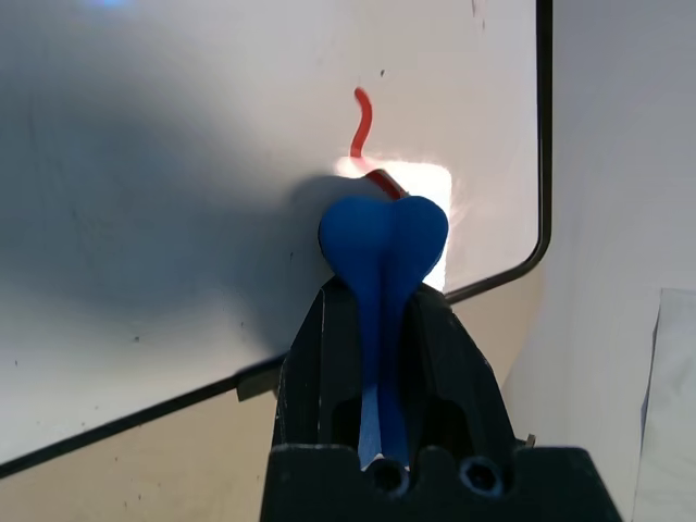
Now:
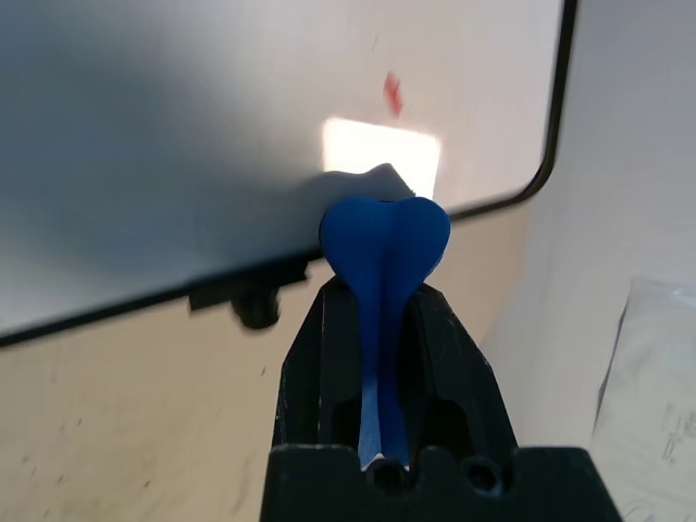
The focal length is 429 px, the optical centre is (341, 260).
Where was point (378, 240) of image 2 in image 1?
moved
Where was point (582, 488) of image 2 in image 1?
on the gripper
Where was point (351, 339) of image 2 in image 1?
on the gripper
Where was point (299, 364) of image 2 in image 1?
on the gripper
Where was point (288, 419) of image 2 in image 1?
on the gripper
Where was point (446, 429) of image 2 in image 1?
on the gripper
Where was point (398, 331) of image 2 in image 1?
on the gripper
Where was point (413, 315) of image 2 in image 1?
on the gripper
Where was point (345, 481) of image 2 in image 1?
on the gripper
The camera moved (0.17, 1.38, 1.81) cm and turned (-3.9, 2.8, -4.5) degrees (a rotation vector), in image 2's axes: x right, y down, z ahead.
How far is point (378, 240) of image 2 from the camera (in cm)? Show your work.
In image 1: it moved, so can't triangulate
Depth by eye ≈ 10.6 cm
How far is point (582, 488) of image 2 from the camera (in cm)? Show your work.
In image 1: it moves with the camera, so can't triangulate
Depth by eye ≈ 6.1 cm
